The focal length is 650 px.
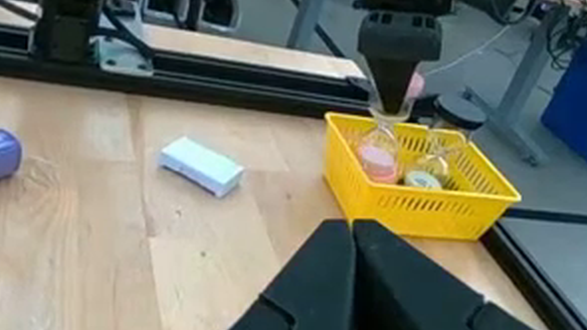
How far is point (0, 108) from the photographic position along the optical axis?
53.0 cm

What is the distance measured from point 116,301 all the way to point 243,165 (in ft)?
0.679

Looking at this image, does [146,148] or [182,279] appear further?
[146,148]

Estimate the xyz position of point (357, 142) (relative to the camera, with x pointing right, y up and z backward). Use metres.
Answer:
(0.058, 0.022, -0.596)

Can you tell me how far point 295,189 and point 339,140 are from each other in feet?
0.191

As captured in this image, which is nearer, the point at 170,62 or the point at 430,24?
the point at 430,24

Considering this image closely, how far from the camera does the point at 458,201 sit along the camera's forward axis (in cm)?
54.0

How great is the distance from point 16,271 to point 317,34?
119.23 inches

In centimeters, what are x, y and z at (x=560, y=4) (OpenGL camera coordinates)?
(107.6, 64.9, -257.5)

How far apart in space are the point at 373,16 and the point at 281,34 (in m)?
2.720

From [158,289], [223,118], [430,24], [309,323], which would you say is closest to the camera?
[309,323]

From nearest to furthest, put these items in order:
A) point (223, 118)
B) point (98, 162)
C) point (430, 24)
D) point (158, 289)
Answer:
point (158, 289)
point (430, 24)
point (98, 162)
point (223, 118)

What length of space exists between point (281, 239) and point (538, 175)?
2552 millimetres

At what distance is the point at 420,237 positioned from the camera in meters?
0.561

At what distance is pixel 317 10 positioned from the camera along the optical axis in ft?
8.523

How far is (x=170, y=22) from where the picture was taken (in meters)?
2.209

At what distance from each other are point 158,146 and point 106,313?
200mm

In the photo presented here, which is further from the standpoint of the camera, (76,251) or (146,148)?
(146,148)

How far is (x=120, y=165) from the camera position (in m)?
0.513

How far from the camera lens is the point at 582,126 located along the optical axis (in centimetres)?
314.8

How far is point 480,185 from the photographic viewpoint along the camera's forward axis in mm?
581

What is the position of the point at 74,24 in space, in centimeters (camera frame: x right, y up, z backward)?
(-19.9, 12.8, -57.4)

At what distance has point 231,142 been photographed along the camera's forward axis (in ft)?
1.971
